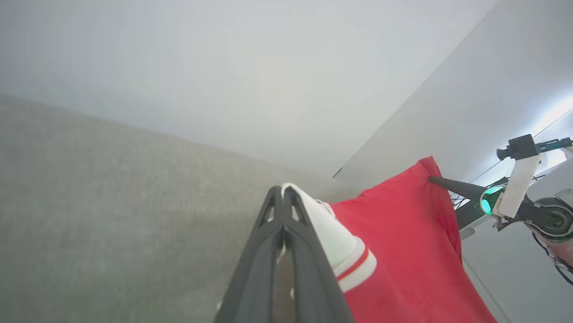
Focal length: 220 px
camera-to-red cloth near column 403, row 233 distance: 13 inches.
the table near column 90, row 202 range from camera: 7 inches.
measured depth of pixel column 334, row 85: 20 inches.
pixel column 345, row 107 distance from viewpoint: 22 inches.
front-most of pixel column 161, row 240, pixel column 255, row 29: Pixel column 161, row 240.
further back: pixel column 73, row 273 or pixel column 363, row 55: Pixel column 363, row 55.
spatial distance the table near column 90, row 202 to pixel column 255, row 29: 14 inches.
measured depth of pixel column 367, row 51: 19 inches.
